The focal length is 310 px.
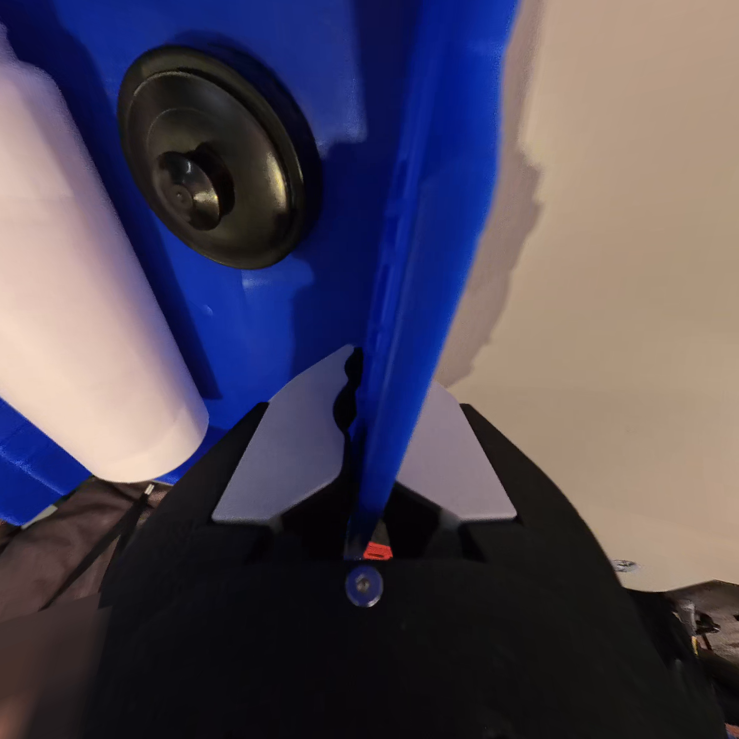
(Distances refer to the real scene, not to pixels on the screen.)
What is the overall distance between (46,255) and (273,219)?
74 mm

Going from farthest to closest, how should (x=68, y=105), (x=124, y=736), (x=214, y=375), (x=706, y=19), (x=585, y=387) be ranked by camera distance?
1. (x=214, y=375)
2. (x=585, y=387)
3. (x=68, y=105)
4. (x=706, y=19)
5. (x=124, y=736)

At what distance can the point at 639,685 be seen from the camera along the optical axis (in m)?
0.043

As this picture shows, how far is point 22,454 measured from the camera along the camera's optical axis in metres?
0.179

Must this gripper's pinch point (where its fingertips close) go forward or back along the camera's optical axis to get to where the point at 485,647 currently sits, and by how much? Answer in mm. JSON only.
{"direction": "back", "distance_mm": 102}

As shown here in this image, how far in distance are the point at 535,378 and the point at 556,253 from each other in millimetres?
70

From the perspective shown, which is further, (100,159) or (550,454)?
(550,454)

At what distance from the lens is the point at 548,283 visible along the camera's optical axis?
13.0cm

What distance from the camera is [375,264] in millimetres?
123

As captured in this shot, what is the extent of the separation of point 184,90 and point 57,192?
0.054 m

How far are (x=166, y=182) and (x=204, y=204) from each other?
1.1 centimetres

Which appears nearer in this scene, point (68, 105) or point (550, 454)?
point (68, 105)

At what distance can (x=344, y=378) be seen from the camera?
0.357 ft

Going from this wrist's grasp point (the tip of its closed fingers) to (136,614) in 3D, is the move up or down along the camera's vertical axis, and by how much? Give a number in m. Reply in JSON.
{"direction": "down", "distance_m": 0.046}

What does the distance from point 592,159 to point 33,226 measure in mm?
176

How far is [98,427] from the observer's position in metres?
0.139

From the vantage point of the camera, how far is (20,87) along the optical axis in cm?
8.5

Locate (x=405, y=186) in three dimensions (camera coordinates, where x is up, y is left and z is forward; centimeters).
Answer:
(3.6, -0.7, 6.1)

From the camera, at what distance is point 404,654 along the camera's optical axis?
0.043m

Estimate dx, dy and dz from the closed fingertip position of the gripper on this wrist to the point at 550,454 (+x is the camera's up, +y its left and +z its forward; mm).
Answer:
(-64, -125, 67)

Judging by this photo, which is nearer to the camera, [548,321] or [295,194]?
[295,194]

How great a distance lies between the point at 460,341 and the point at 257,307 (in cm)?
10.3

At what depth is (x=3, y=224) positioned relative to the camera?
9.0cm

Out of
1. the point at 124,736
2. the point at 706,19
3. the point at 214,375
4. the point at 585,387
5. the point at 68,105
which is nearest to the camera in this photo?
the point at 124,736

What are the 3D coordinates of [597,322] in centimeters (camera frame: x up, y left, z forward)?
(2.1, -10.2, 13.8)

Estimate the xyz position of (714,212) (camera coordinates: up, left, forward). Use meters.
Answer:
(0.052, -0.114, 0.103)

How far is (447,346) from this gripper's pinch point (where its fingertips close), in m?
0.047
